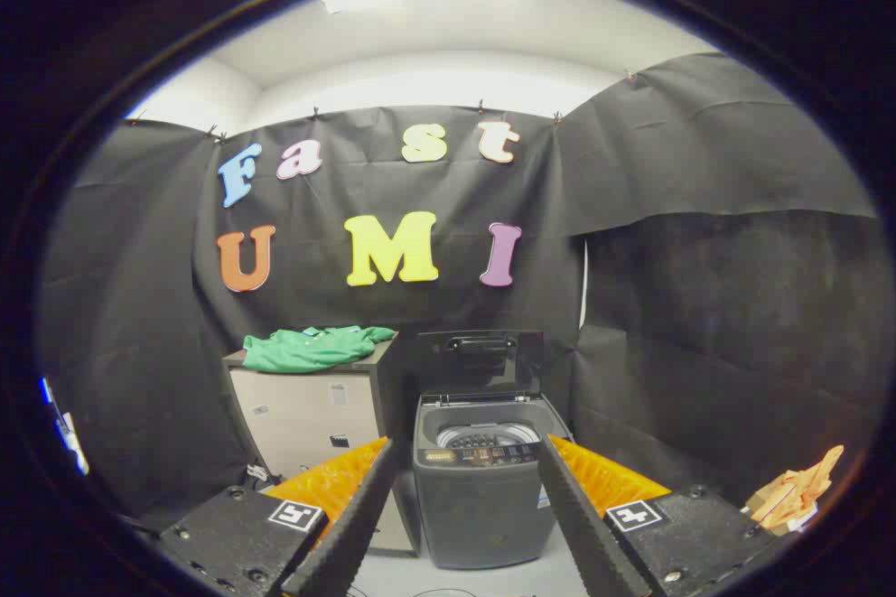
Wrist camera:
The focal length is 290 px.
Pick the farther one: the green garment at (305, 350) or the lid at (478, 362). The lid.
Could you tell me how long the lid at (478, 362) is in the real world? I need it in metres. 0.370 meters.
